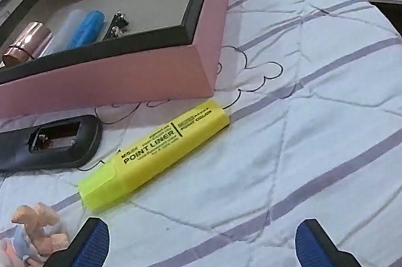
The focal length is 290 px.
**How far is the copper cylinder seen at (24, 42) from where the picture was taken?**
Looks like 25.9 cm.

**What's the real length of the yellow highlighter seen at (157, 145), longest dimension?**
I'd say 10.4 cm.

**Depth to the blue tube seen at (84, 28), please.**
Somewhere near 27.6 cm.

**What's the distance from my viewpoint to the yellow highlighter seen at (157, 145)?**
Approximately 17.3 cm.

